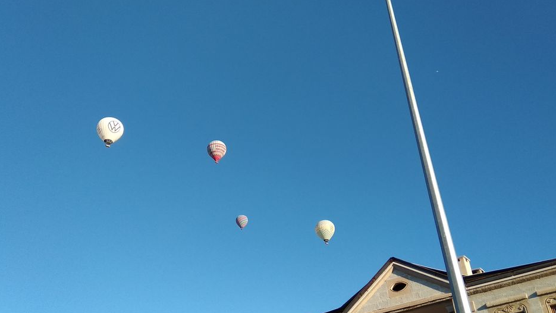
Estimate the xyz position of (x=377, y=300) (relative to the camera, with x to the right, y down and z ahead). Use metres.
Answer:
(4.46, 6.44, 23.73)

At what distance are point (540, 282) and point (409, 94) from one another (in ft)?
37.5

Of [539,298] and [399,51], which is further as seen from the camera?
[539,298]

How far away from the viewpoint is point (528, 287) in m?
20.3

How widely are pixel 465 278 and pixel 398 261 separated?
3.12 metres

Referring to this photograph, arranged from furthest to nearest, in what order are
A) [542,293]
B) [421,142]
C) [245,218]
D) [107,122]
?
[245,218] → [107,122] → [542,293] → [421,142]

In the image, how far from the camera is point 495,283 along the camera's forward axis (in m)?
20.8

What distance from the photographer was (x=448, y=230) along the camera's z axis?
34.8 feet

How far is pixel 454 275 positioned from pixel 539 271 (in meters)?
12.4

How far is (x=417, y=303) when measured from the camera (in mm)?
22480

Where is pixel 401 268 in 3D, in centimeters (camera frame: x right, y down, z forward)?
(554, 502, 2400)

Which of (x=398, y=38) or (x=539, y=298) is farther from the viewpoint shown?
(x=539, y=298)

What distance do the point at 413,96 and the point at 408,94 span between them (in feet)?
0.42

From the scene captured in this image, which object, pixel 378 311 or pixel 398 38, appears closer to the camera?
pixel 398 38

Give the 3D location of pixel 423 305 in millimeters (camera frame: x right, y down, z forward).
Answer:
(6058, 6225, 22249)

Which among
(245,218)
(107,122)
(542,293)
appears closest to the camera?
(542,293)

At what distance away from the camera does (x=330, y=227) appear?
98.8 feet

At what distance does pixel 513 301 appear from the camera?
20.2 metres

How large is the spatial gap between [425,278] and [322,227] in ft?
26.1

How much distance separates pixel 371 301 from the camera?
78.2 ft

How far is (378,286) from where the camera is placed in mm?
24125

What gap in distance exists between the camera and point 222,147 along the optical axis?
31.2m

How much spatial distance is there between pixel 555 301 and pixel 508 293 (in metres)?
1.60
